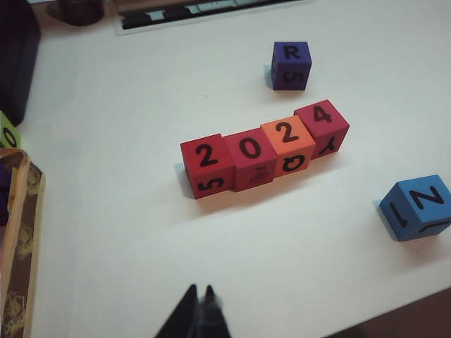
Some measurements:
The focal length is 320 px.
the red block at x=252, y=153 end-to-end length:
6.9 cm
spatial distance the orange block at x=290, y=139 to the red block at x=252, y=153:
5.1 cm
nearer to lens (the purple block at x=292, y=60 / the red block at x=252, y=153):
the red block
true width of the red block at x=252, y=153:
4.9 cm
